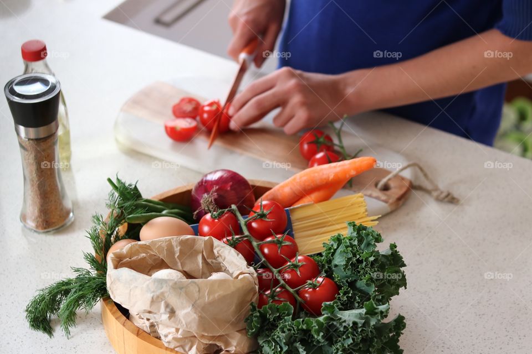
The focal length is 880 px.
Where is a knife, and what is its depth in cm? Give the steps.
Location: (234, 87)
Edges: (208, 149), (255, 38)
Span in pixels = √((255 − 208)² + (149 − 38)²) = 121 px
True span ≈ 17.8 cm
Distance from the camera = focal length × true span / span in pixels = 880 × 17.8 / 121 = 129.5 cm
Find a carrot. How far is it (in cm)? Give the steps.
Location: (317, 179)
Edges: (262, 199), (374, 159)
Span in pixels = √((374 − 262)² + (199 − 159)²) = 119 px
True span ≈ 14.1 cm
Distance from the camera = focal length × true span / span in pixels = 880 × 14.1 / 119 = 104.3 cm
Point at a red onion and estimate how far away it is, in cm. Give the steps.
Location: (221, 193)
Edges: (190, 197), (251, 188)
Span in pixels = √((251 − 190)² + (197 − 188)²) = 62 px
True span ≈ 7.2 cm
Distance from the camera = focal length × true span / span in pixels = 880 × 7.2 / 62 = 102.2 cm
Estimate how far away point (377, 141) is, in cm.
124.8
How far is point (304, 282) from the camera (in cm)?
92.1
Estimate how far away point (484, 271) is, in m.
1.056
